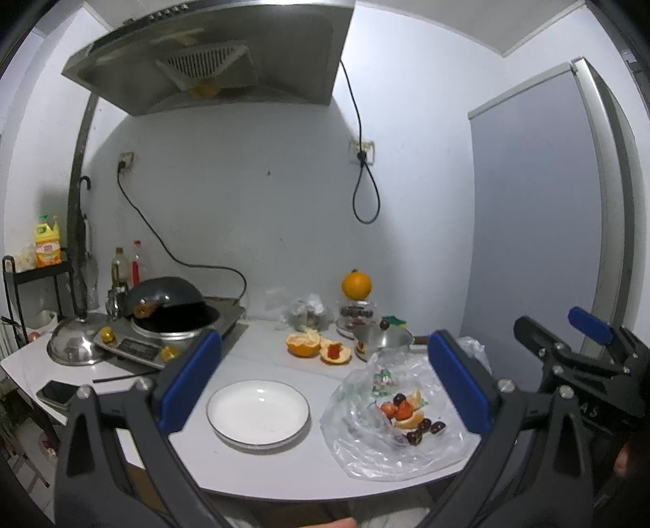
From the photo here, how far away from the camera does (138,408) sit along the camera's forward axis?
5.3cm

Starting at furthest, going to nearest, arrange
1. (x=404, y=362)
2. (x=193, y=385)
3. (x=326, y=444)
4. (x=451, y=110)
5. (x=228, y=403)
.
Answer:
1. (x=451, y=110)
2. (x=404, y=362)
3. (x=228, y=403)
4. (x=326, y=444)
5. (x=193, y=385)

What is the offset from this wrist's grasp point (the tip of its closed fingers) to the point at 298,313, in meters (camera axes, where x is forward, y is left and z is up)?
(0.654, 0.077, -0.129)

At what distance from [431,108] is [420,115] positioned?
78mm

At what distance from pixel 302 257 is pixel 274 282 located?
13.8 cm

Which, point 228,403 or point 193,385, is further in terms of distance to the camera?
point 228,403

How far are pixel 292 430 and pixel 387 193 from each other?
2.672 ft

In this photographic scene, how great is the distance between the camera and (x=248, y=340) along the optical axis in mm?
712

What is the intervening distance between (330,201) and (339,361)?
0.542 meters

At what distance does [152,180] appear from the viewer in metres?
0.797

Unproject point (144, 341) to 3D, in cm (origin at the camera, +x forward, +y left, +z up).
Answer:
(45.2, 41.6, -18.5)

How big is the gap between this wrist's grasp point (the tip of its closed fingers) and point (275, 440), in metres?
0.297

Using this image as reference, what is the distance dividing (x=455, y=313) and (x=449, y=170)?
61.6 cm

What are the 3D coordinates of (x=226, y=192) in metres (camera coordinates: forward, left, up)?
(0.836, 0.348, 0.254)

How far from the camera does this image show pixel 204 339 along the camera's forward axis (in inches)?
3.94

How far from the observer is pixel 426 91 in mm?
836

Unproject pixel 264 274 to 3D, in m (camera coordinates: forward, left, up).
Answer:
(0.884, 0.211, -0.045)

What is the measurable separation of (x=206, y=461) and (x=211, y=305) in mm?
555

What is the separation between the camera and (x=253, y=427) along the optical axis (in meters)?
0.348

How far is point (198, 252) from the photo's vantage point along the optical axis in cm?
85.2

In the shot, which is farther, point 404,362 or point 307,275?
point 307,275

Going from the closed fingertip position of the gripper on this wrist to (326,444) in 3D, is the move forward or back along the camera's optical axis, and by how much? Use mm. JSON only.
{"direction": "forward", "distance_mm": 202}

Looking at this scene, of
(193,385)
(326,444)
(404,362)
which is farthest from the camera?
(404,362)

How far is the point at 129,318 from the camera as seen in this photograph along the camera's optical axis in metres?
0.534

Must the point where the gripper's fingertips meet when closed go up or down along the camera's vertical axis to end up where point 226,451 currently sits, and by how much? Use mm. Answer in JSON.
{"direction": "down", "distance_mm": 265}

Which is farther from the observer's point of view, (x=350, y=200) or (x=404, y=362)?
(x=350, y=200)

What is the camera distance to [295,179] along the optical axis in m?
0.851
